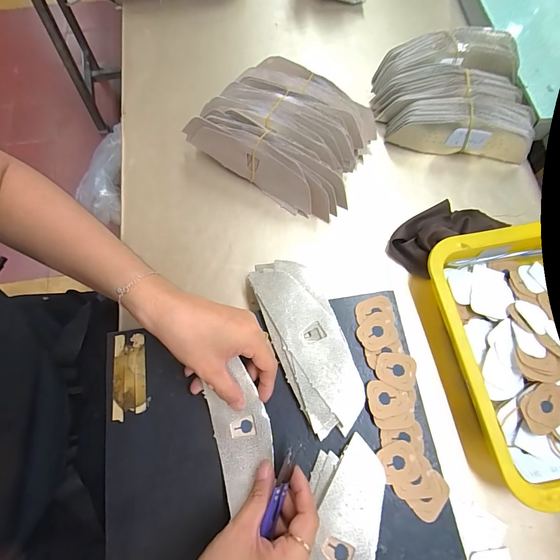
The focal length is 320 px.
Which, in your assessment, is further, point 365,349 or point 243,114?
point 243,114

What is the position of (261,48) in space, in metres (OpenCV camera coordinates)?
(-0.026, -0.335, 0.468)

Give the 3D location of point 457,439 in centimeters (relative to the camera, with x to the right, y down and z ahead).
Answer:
(18.3, 16.4, 33.5)

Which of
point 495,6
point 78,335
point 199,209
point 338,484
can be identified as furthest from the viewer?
point 495,6

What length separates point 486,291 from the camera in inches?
13.81

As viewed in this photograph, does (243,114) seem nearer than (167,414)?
No

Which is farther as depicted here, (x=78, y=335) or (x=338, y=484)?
(x=78, y=335)

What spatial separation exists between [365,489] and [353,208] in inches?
11.82

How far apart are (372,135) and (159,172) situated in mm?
280

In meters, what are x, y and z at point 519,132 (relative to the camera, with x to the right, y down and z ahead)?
(0.285, -0.175, 0.386)

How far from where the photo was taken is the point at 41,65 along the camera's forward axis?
139.2 cm

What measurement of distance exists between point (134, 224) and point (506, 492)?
48.3cm

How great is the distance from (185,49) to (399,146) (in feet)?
1.136

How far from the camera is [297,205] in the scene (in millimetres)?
398

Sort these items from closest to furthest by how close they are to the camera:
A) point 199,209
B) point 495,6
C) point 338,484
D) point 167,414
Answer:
1. point 338,484
2. point 167,414
3. point 199,209
4. point 495,6

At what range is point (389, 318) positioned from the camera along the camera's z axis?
0.336m

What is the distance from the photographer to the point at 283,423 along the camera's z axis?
1.021 feet

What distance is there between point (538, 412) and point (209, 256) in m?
0.373

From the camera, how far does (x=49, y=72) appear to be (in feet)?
4.574

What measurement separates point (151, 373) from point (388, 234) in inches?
12.17

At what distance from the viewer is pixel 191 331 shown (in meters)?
0.265

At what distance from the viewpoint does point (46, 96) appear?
4.685ft

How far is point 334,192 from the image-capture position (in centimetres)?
36.7
